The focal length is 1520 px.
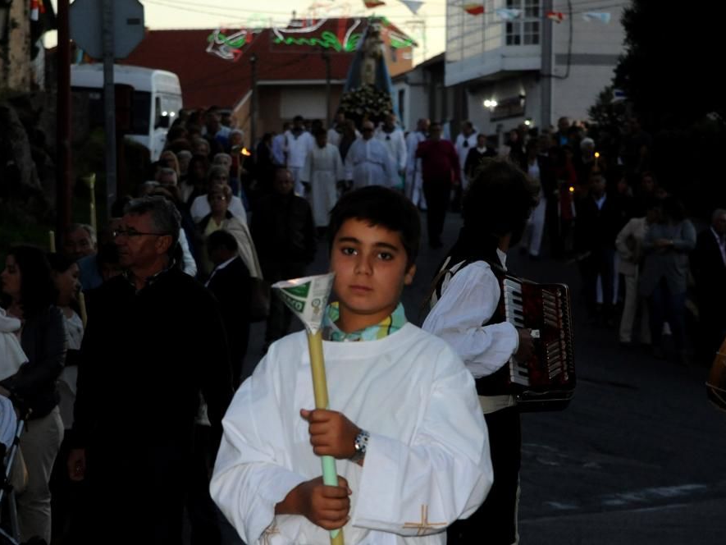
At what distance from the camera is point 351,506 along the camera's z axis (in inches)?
143

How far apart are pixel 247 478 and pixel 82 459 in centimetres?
295

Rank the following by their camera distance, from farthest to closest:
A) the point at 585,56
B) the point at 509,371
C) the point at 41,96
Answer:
1. the point at 585,56
2. the point at 41,96
3. the point at 509,371

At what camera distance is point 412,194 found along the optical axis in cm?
2907

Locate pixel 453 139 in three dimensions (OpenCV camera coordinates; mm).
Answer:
(3647, -5355, 61398)

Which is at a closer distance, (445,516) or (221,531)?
(445,516)

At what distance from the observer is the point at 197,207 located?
14794 mm

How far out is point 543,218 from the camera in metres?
23.0

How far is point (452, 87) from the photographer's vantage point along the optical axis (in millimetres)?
63865

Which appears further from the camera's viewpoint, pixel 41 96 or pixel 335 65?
pixel 335 65

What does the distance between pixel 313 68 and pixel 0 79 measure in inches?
1993

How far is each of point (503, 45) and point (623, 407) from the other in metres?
39.8

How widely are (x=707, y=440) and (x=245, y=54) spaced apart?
67437 mm

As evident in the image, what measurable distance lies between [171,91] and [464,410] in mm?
33369

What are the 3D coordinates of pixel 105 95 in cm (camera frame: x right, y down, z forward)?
(-214, -147, 1263)

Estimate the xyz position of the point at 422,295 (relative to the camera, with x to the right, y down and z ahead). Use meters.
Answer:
(0.80, 0.30, 20.26)

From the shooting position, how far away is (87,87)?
3423cm

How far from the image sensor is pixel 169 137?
77.4 feet

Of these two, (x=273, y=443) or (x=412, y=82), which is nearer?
(x=273, y=443)

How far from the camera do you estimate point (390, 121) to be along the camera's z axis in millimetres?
26434

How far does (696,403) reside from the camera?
48.1 ft

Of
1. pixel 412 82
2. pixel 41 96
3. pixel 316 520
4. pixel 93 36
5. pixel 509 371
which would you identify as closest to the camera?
pixel 316 520

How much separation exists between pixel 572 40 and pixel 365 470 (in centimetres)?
4921
